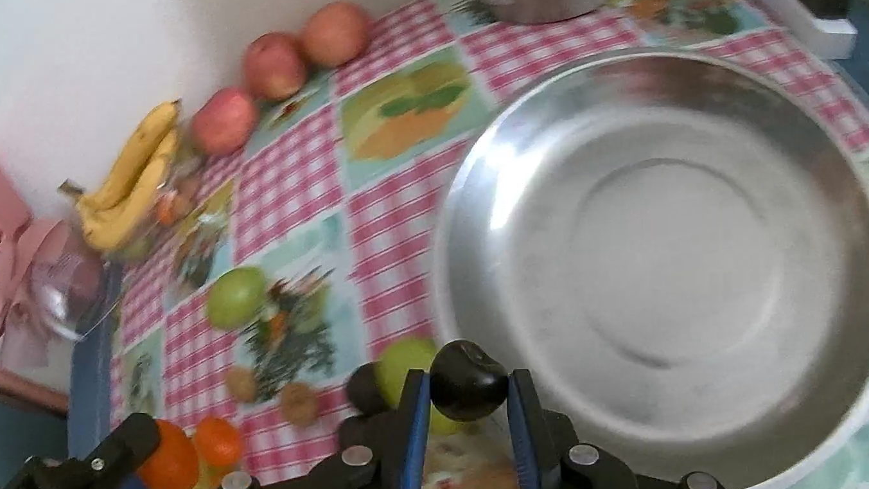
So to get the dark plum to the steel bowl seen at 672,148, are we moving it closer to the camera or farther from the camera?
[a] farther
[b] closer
[a] farther
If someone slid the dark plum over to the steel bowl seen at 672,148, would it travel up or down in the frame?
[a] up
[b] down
[a] up
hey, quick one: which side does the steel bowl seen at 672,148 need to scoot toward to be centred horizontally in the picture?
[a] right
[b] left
[b] left
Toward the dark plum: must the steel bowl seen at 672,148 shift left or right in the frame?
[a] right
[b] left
[b] left
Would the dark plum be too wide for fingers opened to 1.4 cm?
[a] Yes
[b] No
[a] Yes
